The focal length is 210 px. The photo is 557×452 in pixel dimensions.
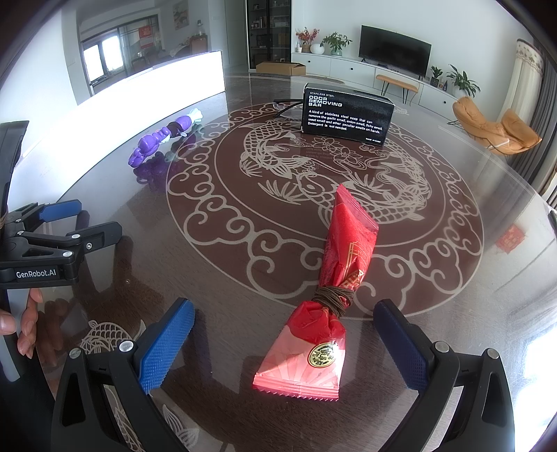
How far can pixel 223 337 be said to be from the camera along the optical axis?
11.1 centimetres

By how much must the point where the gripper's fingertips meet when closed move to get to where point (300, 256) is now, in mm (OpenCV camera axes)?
(11, -25, 13)

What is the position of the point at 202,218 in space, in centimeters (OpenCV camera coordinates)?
(-6.4, -1.6, 16.3)

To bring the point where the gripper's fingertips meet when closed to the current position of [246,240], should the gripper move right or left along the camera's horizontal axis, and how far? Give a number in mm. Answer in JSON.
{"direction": "left", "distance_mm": 27}

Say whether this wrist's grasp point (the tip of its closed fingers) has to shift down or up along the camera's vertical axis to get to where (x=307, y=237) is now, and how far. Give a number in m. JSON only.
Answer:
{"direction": "up", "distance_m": 0.037}

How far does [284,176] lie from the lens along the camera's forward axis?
192 mm

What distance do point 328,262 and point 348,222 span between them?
26mm

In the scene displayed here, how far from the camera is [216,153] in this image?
22.0 cm

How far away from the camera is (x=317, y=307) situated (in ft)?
0.323

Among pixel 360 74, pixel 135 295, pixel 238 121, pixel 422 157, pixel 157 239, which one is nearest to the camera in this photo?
pixel 135 295

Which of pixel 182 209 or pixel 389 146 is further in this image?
pixel 389 146

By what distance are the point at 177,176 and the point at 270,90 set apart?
1.057ft

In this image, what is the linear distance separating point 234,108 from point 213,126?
0.257 ft

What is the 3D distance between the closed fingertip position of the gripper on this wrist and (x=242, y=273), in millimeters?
31

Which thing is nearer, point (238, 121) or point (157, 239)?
point (157, 239)

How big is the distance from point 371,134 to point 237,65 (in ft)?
14.564

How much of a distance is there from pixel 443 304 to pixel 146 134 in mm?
446

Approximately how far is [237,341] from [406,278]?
4.64 inches

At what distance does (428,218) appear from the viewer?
0.164 meters

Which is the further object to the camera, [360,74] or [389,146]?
[360,74]

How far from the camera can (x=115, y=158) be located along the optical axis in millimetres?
243

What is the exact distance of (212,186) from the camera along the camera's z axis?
0.611 feet

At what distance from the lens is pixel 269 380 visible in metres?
0.080

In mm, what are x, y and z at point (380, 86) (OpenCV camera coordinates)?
(1209, -1898, 1956)

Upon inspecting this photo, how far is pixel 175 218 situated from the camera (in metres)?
0.163

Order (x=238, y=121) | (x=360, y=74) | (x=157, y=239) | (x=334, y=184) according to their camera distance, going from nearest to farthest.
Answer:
(x=157, y=239) → (x=334, y=184) → (x=238, y=121) → (x=360, y=74)

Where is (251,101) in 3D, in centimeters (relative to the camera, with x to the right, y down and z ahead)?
(-5.9, -25.6, 33.6)
